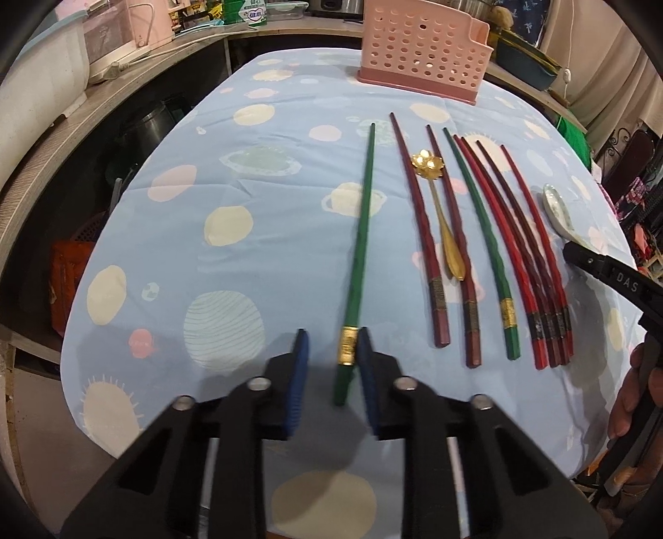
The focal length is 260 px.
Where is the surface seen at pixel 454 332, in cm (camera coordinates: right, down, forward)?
(7.1, 3.7, 13.2)

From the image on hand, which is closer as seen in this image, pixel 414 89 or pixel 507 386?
pixel 507 386

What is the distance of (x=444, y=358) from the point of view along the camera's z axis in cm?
12.5

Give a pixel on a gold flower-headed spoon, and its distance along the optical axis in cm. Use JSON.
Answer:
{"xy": [445, 224], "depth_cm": 16.7}

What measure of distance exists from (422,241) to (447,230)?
2.4cm

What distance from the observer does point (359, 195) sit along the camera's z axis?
0.18 metres

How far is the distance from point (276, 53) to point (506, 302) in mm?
577

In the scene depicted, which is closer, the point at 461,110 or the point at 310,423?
the point at 310,423

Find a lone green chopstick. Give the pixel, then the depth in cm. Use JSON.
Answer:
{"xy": [359, 248], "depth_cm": 15.5}

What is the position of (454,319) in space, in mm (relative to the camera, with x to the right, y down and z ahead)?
(72, 29, 136)

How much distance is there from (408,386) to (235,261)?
119 millimetres

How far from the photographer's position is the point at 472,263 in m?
0.15

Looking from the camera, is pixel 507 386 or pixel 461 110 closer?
pixel 507 386

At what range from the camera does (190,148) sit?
7.97 inches

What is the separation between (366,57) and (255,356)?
370mm

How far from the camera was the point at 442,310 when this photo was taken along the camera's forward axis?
13.4 cm

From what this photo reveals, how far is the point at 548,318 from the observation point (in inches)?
5.18

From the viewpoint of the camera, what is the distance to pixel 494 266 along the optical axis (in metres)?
0.15

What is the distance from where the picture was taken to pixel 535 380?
0.377 feet
